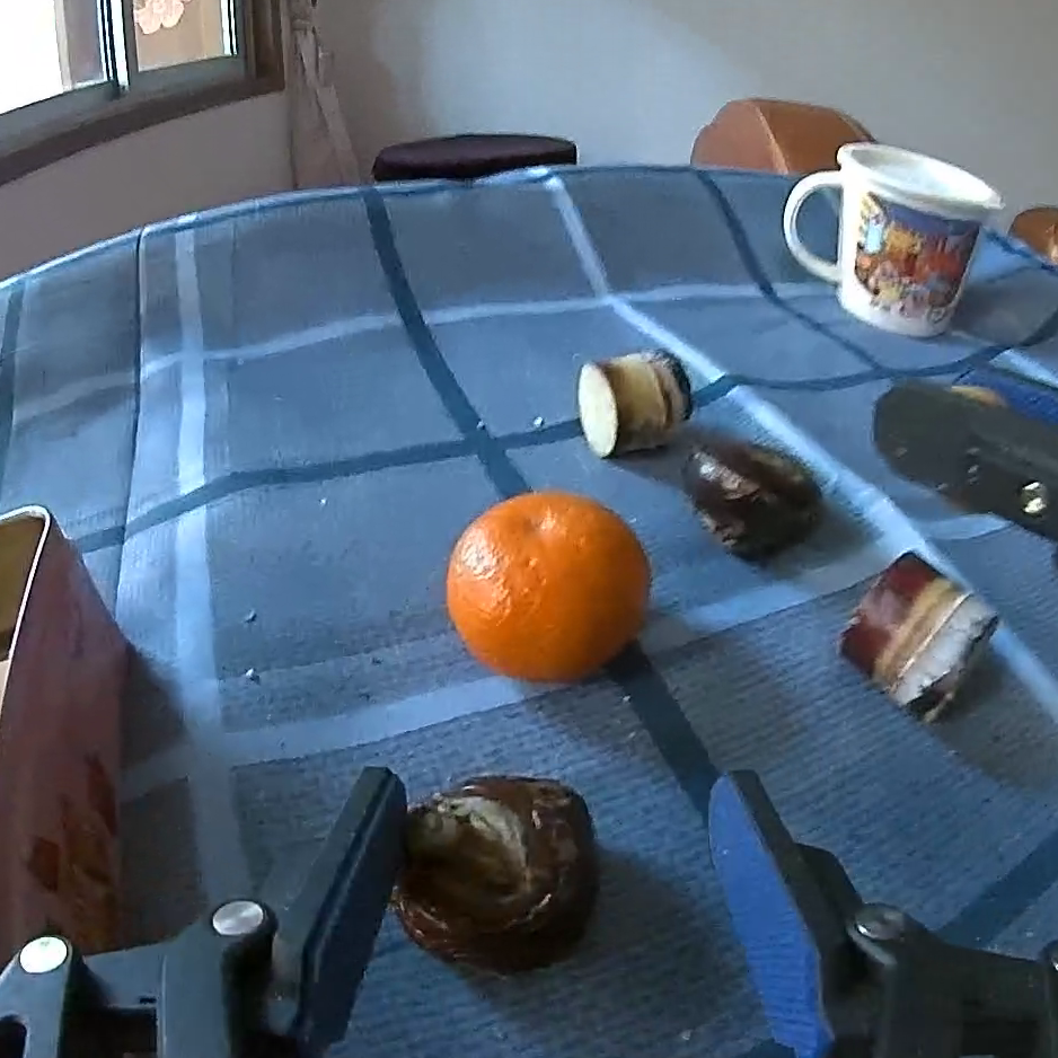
For the small brown fruit @ column 499, row 879 versus the orange @ column 548, row 578, the bigger one in real life is the orange.
Pushing the mug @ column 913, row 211 to the small brown fruit @ column 499, row 879 moves it, in depth from the camera, closer
In this photo, the way the small brown fruit @ column 499, row 879 must go, left or right, to reach the mug is right.
toward the orange @ column 548, row 578, the camera-relative depth direction for the mug: closer
